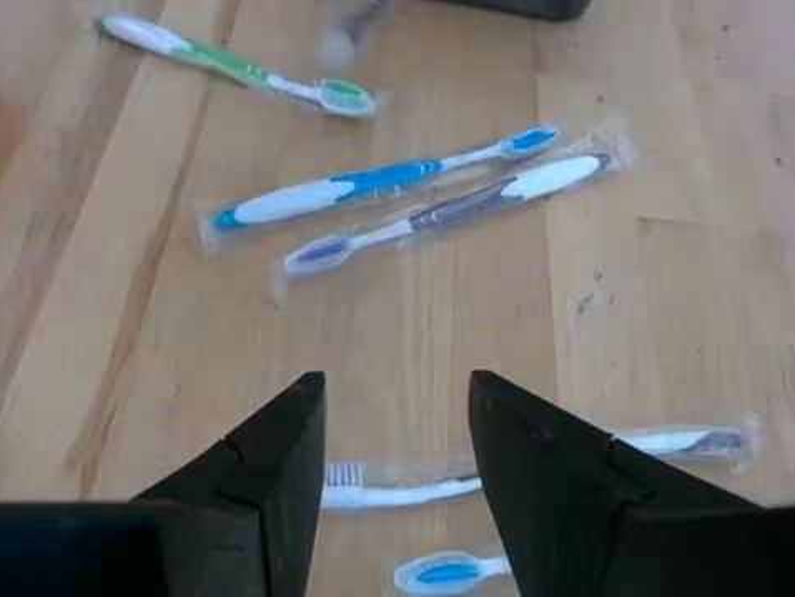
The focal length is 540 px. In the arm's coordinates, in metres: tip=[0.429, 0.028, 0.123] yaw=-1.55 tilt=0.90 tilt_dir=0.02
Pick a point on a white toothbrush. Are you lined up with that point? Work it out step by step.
White toothbrush: pixel (395, 496)
Where the gripper would land if lowered straight down: (369, 500)
Error right in the image ~ 0.010 m
Error up in the image ~ 0.001 m
Image right, in the arm's axes = (cos(yaw), sin(yaw)) = (cos(-1.55), sin(-1.55)) = (0.021, -1.000)
Image up, in the arm's axes = (-sin(yaw), cos(yaw)) = (1.000, 0.021)
Move = error right * image right + error up * image up = 0.010 * (0.021, -1.000) + 0.001 * (1.000, 0.021) = (0.001, -0.010) m
Target = tip + move = (0.429, 0.028) + (0.001, -0.010) = (0.430, 0.018) m
Distance to move = sqrt(0.001**2 + (-0.010)**2) = 0.010 m
Lined up (within 0.02 m)? 0.010 < 0.02, so yes
